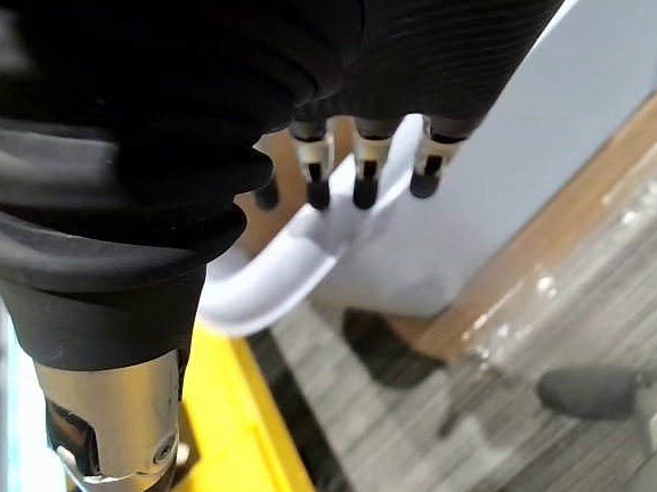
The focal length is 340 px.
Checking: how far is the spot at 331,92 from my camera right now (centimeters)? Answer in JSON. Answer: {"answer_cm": 6.6}
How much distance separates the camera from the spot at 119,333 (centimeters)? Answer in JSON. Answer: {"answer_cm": 6.0}
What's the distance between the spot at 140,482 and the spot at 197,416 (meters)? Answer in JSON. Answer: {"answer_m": 0.515}
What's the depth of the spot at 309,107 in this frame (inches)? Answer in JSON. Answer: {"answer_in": 3.4}
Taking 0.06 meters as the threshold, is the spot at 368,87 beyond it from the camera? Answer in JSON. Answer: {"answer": true}
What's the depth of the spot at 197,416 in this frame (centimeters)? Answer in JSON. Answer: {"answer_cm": 51.7}
